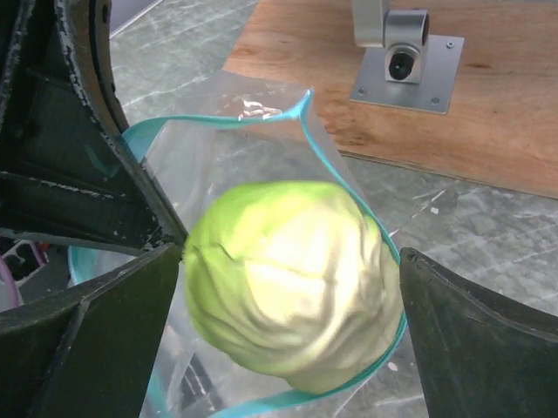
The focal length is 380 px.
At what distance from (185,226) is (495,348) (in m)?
0.14

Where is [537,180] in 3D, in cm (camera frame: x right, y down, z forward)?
(22.5, -2.5, 31.4)

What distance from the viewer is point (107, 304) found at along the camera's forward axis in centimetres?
9.9

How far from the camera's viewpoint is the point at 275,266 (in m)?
0.14

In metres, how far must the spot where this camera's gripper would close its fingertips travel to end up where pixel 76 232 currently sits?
0.09

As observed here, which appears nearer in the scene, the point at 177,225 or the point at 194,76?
the point at 177,225

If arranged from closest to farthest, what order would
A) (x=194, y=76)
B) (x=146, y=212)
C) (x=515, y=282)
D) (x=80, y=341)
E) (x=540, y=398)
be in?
(x=540, y=398), (x=80, y=341), (x=146, y=212), (x=515, y=282), (x=194, y=76)

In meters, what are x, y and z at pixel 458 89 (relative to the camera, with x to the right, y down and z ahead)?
(0.181, -0.121, 0.369)

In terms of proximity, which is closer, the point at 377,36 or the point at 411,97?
the point at 377,36

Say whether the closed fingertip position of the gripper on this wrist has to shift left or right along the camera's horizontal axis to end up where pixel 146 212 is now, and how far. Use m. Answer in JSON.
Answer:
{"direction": "left", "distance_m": 0.061}

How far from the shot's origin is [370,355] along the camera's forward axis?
0.15 m

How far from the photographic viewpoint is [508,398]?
0.223 feet

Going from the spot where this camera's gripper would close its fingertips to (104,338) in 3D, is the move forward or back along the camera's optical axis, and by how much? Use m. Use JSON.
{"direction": "back", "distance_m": 0.052}

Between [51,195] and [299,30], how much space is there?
0.39 metres

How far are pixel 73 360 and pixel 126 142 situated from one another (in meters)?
0.10

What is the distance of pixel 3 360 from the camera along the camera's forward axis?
66 millimetres

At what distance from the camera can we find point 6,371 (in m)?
0.07

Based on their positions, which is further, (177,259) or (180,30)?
(180,30)

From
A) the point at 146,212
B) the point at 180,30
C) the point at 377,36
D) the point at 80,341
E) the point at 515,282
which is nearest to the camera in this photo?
the point at 80,341

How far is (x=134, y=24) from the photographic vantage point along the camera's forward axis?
0.58 m

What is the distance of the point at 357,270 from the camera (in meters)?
0.14

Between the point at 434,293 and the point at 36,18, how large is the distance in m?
0.15

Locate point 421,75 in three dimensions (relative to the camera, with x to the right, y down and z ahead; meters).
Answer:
(0.145, -0.136, 0.374)

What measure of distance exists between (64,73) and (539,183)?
0.35 m

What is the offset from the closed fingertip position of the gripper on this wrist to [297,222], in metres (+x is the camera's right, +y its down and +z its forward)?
(0.005, -0.013, 0.001)

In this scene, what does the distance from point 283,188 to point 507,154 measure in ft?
0.88

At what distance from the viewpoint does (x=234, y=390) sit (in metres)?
0.33
